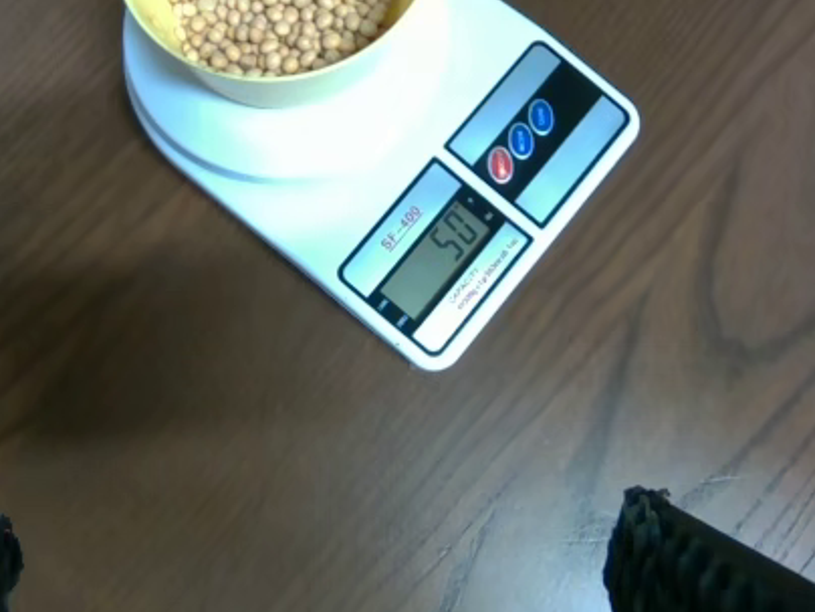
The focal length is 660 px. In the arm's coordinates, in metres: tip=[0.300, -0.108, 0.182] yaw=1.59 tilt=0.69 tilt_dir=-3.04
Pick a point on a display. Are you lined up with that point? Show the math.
Display: pixel (444, 257)
Where the gripper would land if lowered straight down: (339, 488)
Gap right in the picture ≈ 0.044 m
Gap up in the picture ≈ 0.095 m
Picture right, in the arm's axes = (cos(yaw), sin(yaw)) = (cos(1.59), sin(1.59)) = (-0.019, 1.000)
Picture up, in the arm's axes = (-sin(yaw), cos(yaw)) = (-1.000, -0.019)
Move = gap right × picture right + gap up × picture up = 0.044 × (-0.019, 1.000) + 0.095 × (-1.000, -0.019) = (-0.096, 0.042) m
New position = tip + move = (0.300, -0.108) + (-0.096, 0.042) = (0.204, -0.066) m
Distance to move = √((-0.096)² + 0.042²) = 0.105 m
Lined up (within 0.02 m)? 0.105 ≥ 0.02, so no
